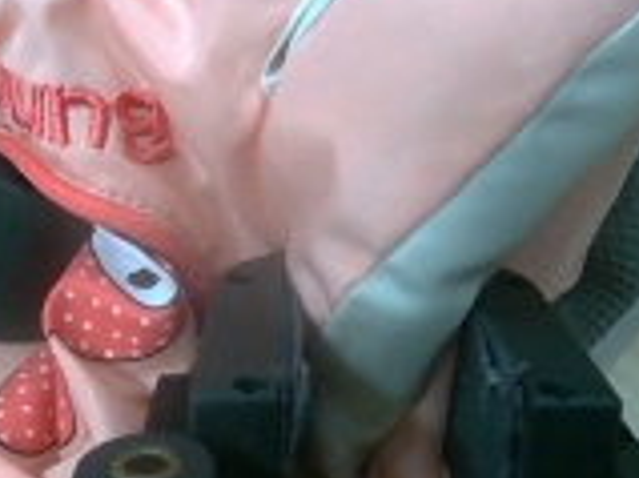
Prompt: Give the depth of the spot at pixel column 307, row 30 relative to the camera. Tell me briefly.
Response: The distance between the lens and the spot at pixel column 307, row 30 is 8.4 cm.

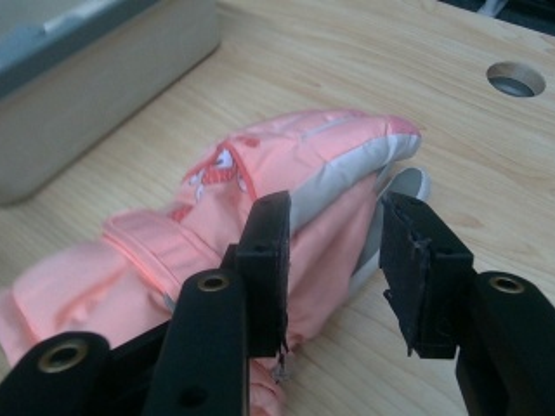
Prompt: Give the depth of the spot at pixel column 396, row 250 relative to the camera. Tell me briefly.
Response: The distance between the lens and the spot at pixel column 396, row 250 is 8.9 cm.

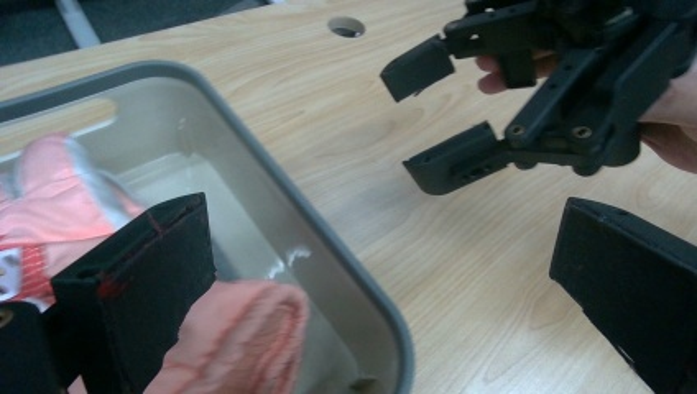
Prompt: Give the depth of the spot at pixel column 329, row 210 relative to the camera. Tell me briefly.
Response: The distance between the lens and the spot at pixel column 329, row 210 is 30.5 cm.

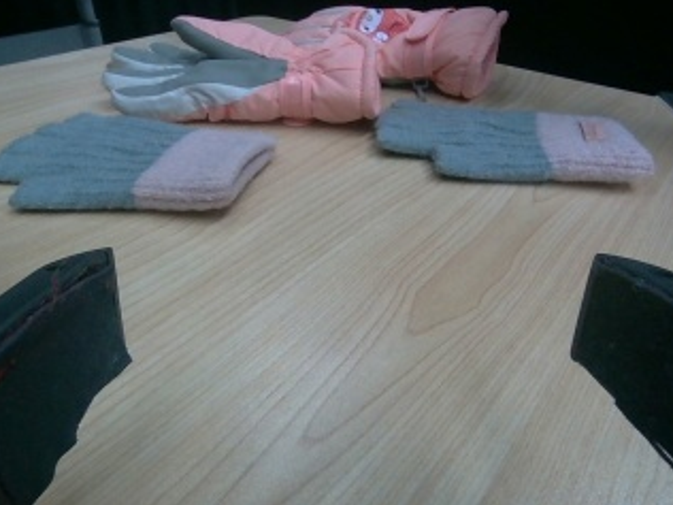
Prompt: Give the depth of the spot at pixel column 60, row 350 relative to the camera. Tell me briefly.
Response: The distance between the lens and the spot at pixel column 60, row 350 is 6.8 cm.

